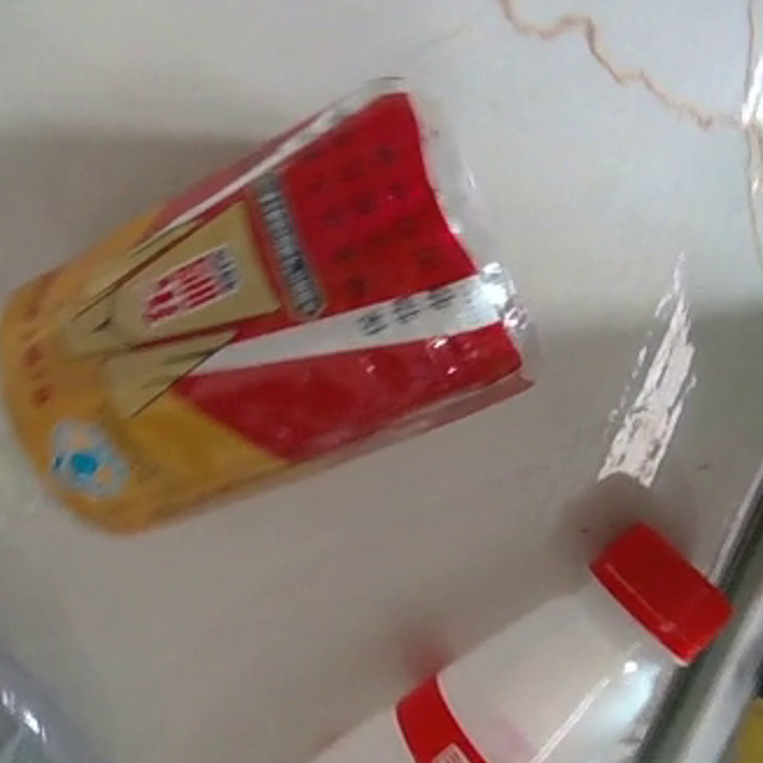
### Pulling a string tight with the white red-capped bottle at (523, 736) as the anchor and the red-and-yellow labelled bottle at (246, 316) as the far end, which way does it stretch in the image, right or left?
left

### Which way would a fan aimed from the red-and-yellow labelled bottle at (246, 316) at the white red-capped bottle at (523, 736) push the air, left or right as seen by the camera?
right

